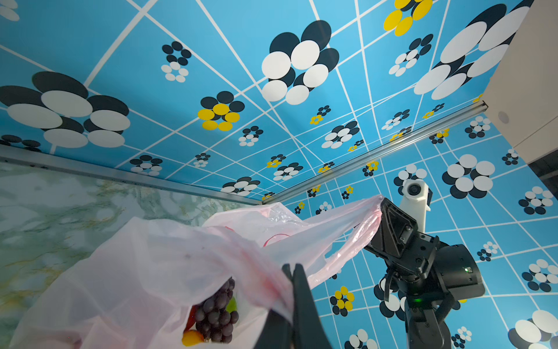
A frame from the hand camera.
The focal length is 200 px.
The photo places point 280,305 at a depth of 6.7 centimeters.
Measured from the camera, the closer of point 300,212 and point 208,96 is point 208,96.
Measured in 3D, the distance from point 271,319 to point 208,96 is 39.3 centimeters.
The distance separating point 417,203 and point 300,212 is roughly 62.1 centimeters.
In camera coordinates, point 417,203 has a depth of 33.7 centimeters.
